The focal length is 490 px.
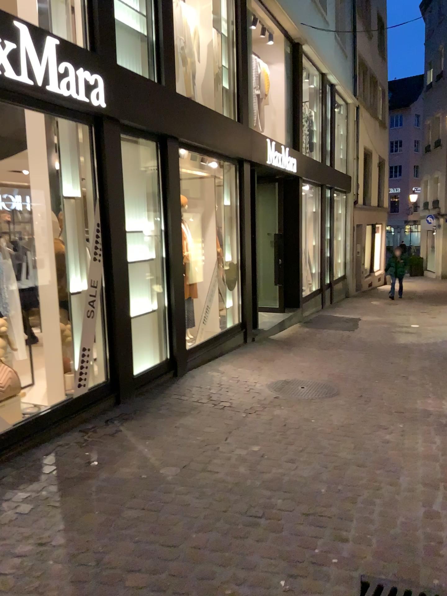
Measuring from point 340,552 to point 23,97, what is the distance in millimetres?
3232

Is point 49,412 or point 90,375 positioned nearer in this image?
point 49,412

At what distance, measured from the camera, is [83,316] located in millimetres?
4152

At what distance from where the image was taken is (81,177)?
4277 mm

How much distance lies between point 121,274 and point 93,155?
1.04 metres

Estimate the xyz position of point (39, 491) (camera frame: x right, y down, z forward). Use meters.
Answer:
(-1.05, 1.14, 2.84)

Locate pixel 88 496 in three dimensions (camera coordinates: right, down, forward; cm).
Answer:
(-75, 115, 278)

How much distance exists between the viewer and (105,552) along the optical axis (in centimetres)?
230

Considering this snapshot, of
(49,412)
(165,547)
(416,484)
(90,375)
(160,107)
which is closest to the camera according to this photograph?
(165,547)

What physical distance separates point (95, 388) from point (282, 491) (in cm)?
196

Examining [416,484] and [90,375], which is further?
[90,375]

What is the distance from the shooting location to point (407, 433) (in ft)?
12.2

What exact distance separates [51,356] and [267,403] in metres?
2.00

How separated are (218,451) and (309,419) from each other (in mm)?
984

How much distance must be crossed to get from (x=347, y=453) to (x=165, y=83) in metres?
3.70

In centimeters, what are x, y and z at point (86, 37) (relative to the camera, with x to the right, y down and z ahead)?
(-114, -212, 413)

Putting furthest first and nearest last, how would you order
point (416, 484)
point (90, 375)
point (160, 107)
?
point (160, 107)
point (90, 375)
point (416, 484)

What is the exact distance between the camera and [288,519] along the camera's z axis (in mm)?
2549

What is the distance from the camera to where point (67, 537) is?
2398mm

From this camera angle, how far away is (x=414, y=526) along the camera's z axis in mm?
2473

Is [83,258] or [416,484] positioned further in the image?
[83,258]

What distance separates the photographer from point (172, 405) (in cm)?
438

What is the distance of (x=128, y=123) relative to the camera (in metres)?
4.23
